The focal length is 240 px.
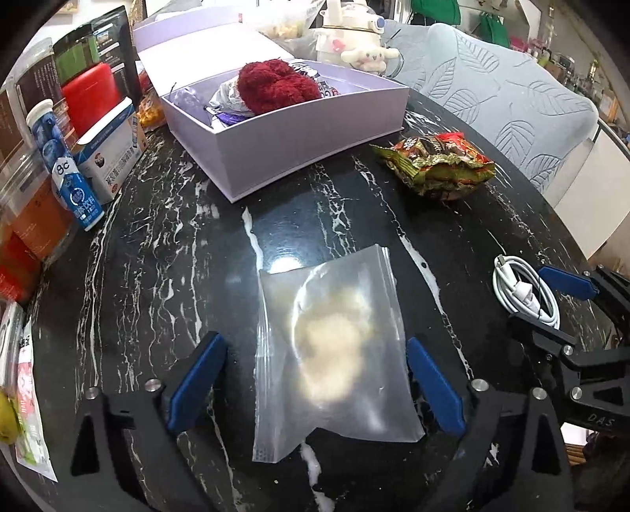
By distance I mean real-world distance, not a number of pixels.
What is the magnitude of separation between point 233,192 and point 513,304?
21.3 centimetres

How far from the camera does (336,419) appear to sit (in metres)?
0.097

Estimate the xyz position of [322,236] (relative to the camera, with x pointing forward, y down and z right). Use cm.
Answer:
(15.4, -1.9, 0.6)

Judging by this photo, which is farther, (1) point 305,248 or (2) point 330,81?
(2) point 330,81

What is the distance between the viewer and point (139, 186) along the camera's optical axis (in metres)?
0.193

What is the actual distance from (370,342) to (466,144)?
0.215 m

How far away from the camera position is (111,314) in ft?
0.395

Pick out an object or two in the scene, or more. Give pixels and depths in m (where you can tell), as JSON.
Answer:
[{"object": "carton", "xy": [114, 146]}, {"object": "black marble table", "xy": [165, 256], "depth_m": 0.146}, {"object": "lavender box", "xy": [299, 130], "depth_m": 0.163}, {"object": "clear zip bag", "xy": [335, 347]}, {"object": "cable", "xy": [528, 292]}, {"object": "blue tube", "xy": [67, 173]}]

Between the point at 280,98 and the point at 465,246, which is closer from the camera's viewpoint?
the point at 465,246

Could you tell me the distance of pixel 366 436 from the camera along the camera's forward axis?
0.300 feet

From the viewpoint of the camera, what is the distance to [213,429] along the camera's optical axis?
3.61 inches

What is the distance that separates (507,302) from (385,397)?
104mm

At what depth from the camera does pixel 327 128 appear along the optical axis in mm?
180

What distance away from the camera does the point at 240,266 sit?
5.60 inches

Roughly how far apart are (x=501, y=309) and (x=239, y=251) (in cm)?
17.9

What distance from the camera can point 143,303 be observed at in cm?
12.6

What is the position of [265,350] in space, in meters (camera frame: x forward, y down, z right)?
(0.115, 0.042, -0.024)

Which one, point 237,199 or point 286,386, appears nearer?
point 286,386
